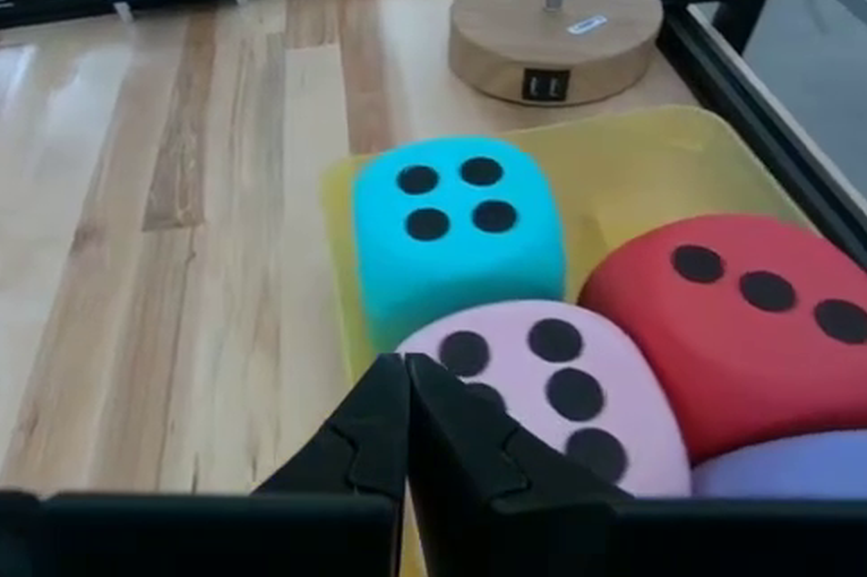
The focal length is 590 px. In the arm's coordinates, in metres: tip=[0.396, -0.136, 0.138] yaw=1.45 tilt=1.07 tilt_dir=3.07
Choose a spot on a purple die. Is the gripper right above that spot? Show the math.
Purple die: pixel (842, 463)
Where the gripper would land: (416, 575)
Gap right in the image ≈ 0.118 m
Gap up in the image ≈ 0.007 m
Image right, in the arm's axes = (cos(yaw), sin(yaw)) = (cos(1.45), sin(1.45)) = (0.121, 0.993)
Image up, in the arm's axes = (-sin(yaw), cos(yaw)) = (-0.993, 0.121)
Move = gap right * image right + gap up * image up = 0.118 * (0.121, 0.993) + 0.007 * (-0.993, 0.121) = (0.007, 0.118) m
Goal = tip + move = (0.396, -0.136) + (0.007, 0.118) = (0.403, -0.018) m
Length of the move = sqrt(0.007^2 + 0.118^2) = 0.118 m
Lined up (within 0.02 m)? 0.118 >= 0.02, so no
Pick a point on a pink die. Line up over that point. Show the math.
Pink die: pixel (545, 357)
Where the gripper would land: (416, 575)
Gap right in the image ≈ 0.044 m
Gap up in the image ≈ 0.043 m
Image right, in the arm's axes = (cos(yaw), sin(yaw)) = (cos(1.45), sin(1.45)) = (0.121, 0.993)
Image up, in the arm's axes = (-sin(yaw), cos(yaw)) = (-0.993, 0.121)
Move = gap right * image right + gap up * image up = 0.044 * (0.121, 0.993) + 0.043 * (-0.993, 0.121) = (-0.037, 0.049) m
Goal = tip + move = (0.396, -0.136) + (-0.037, 0.049) = (0.359, -0.087) m
Length of the move = sqrt((-0.037)^2 + 0.049^2) = 0.061 m
Lined up already (within 0.02 m)? 0.061 >= 0.02, so no
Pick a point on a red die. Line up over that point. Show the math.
Red die: pixel (760, 319)
Where the gripper would land: (416, 575)
Gap right in the image ≈ 0.113 m
Gap up in the image ≈ 0.051 m
Image right, in the arm's axes = (cos(yaw), sin(yaw)) = (cos(1.45), sin(1.45)) = (0.121, 0.993)
Image up, in the arm's axes = (-sin(yaw), cos(yaw)) = (-0.993, 0.121)
Move = gap right * image right + gap up * image up = 0.113 * (0.121, 0.993) + 0.051 * (-0.993, 0.121) = (-0.037, 0.118) m
Goal = tip + move = (0.396, -0.136) + (-0.037, 0.118) = (0.359, -0.018) m
Length of the move = sqrt((-0.037)^2 + 0.118^2) = 0.124 m
Lined up already (within 0.02 m)? 0.124 >= 0.02, so no
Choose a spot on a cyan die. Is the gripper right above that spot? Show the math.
Cyan die: pixel (452, 201)
Where the gripper would land: (416, 575)
Gap right in the image ≈ 0.023 m
Gap up in the image ≈ 0.113 m
Image right, in the arm's axes = (cos(yaw), sin(yaw)) = (cos(1.45), sin(1.45)) = (0.121, 0.993)
Image up, in the arm's axes = (-sin(yaw), cos(yaw)) = (-0.993, 0.121)
Move = gap right * image right + gap up * image up = 0.023 * (0.121, 0.993) + 0.113 * (-0.993, 0.121) = (-0.109, 0.037) m
Goal = tip + move = (0.396, -0.136) + (-0.109, 0.037) = (0.287, -0.099) m
Length of the move = sqrt((-0.109)^2 + 0.037^2) = 0.115 m
Lined up (within 0.02 m)? 0.115 >= 0.02, so no
